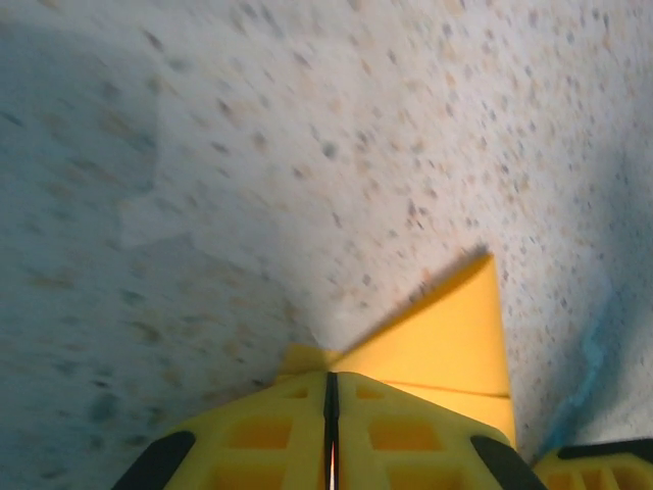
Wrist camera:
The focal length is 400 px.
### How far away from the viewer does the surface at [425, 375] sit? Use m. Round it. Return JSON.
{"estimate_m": 0.11}

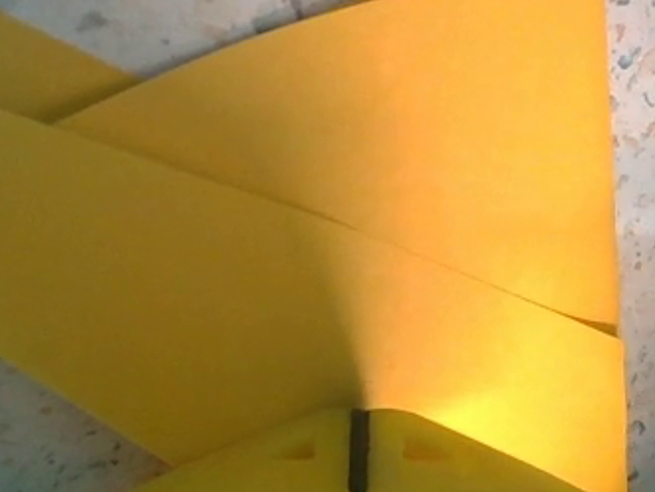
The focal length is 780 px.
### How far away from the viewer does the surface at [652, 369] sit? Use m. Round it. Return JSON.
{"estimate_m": 0.13}

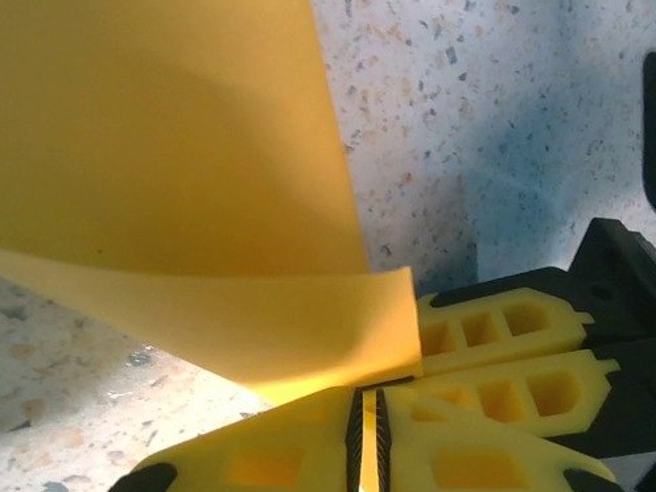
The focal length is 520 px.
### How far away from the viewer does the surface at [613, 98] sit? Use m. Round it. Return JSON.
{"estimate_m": 0.19}

